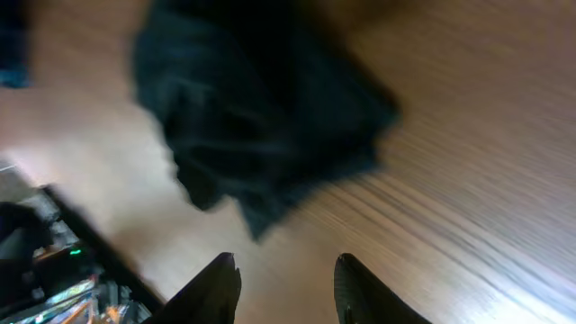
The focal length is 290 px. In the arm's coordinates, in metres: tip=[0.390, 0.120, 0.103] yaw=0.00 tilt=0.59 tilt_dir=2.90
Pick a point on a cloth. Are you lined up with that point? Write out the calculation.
Cloth: at (273, 113)
Where the gripper would land: (382, 172)
Offset right in the picture ≈ -0.072 m
Offset up in the picture ≈ 0.034 m
Picture right, in the arm's axes = (cos(yaw), sin(yaw)) = (cos(0.00), sin(0.00)) = (1.000, 0.000)
Picture up, in the arm's axes = (-sin(yaw), cos(yaw)) = (0.000, 1.000)
Move = offset right × picture right + offset up × picture up = -0.072 × (1.000, 0.000) + 0.034 × (0.000, 1.000) = (-0.072, 0.034) m
New position = tip + move = (0.390, 0.120) + (-0.072, 0.034) = (0.318, 0.154) m
Distance to move = √((-0.072)² + 0.034²) = 0.080 m
Lined up (within 0.02 m)? 0.080 ≥ 0.02, so no
